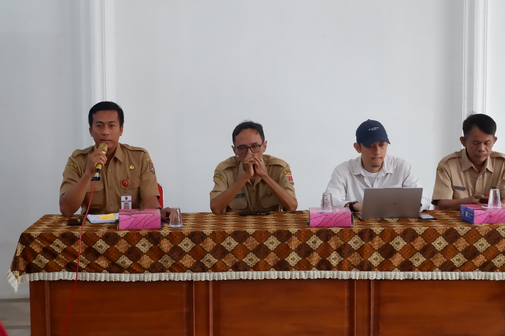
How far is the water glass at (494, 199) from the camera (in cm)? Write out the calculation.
Opposite edges: (494, 188), (494, 208)
Actual size ≈ 10.3 cm
Size in pixels = 208 - 188 = 20 px
Focal length ≈ 950 px
Distance from the camera = focal length * actual size / size in pixels = 950 * 10.3 / 20 = 489.2 cm
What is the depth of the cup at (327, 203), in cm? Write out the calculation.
Opposite edges: (327, 192), (326, 212)
Actual size ≈ 10.1 cm
Size in pixels = sqrt((327 - 326)^2 + (212 - 192)^2) = 20 px
Distance from the camera = focal length * actual size / size in pixels = 950 * 10.1 / 20 = 479.8 cm
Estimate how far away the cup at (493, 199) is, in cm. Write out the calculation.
Opposite edges: (494, 188), (494, 208)
Actual size ≈ 10.3 cm
Size in pixels = 208 - 188 = 20 px
Distance from the camera = focal length * actual size / size in pixels = 950 * 10.3 / 20 = 489.2 cm
